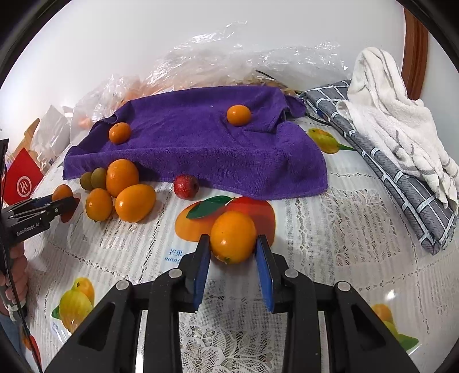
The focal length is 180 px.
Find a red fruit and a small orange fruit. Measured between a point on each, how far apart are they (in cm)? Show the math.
Red fruit: at (185, 184), depth ≈ 14.9 cm
Small orange fruit: at (233, 232), depth ≈ 10.6 cm
Difference across the image ≈ 5.2 cm
Depth difference = 14.9 - 10.6 = 4.3 cm
Total distance = sqrt(difference across the image^2 + depth difference^2) = sqrt(5.2^2 + 4.3^2) = 6.7 cm
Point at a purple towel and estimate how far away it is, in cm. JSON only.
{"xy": [182, 132], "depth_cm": 23.5}
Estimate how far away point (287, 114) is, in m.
0.248
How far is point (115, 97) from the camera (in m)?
0.308
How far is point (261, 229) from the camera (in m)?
0.134
